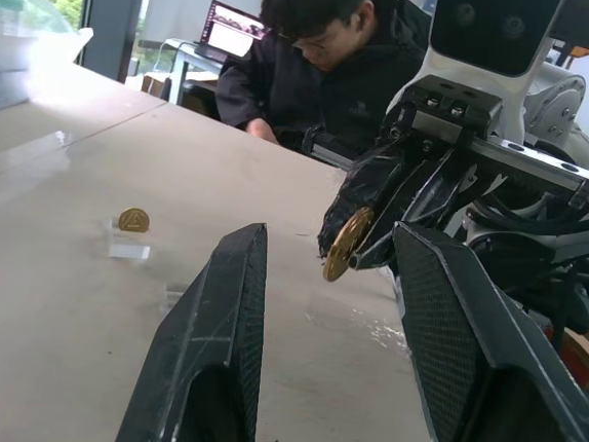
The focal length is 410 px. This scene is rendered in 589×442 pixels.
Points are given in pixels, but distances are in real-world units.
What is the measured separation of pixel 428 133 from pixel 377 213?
5.1cm

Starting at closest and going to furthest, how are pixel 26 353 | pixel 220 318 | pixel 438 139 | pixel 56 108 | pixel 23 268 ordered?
pixel 220 318 < pixel 438 139 < pixel 26 353 < pixel 23 268 < pixel 56 108

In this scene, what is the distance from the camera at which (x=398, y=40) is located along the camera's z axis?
893 mm

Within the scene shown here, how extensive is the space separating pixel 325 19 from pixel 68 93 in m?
0.532

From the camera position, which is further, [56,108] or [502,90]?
[56,108]

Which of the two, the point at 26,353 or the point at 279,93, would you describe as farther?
the point at 279,93

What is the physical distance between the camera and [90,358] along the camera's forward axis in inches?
8.67

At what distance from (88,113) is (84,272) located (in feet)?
1.060

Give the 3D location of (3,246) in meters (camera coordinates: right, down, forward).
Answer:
(-0.194, 0.017, 0.268)

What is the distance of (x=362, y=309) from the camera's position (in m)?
0.355

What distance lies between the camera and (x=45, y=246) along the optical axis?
28.3cm

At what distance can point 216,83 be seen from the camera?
1.125 metres

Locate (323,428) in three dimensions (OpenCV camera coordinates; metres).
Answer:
(0.016, 0.119, 0.235)

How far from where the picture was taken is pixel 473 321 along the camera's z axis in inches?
2.47

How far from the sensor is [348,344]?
0.309m

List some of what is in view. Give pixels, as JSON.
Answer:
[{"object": "small clear holder", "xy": [127, 248]}]

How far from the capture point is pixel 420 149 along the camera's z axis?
171 millimetres

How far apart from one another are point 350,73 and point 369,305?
668 millimetres
